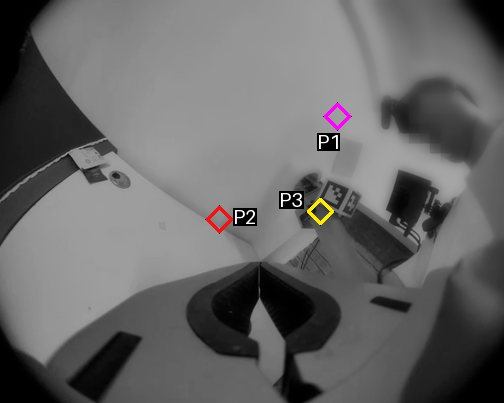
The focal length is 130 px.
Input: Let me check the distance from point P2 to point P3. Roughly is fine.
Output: about 49 centimeters
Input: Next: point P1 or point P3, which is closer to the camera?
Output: point P3
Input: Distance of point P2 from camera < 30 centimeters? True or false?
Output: false
